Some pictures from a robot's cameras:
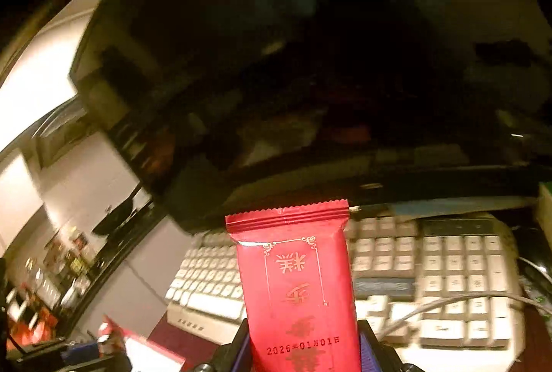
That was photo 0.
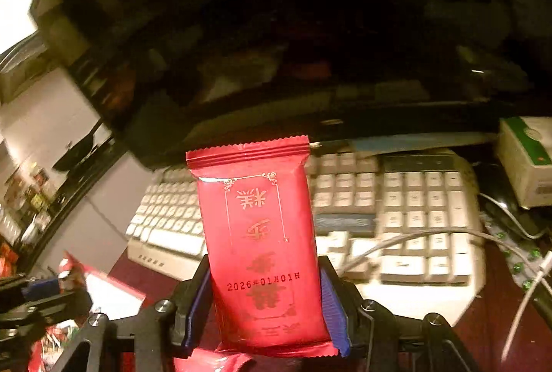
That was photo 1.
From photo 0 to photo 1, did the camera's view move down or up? Down
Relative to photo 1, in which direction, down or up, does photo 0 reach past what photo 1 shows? Up
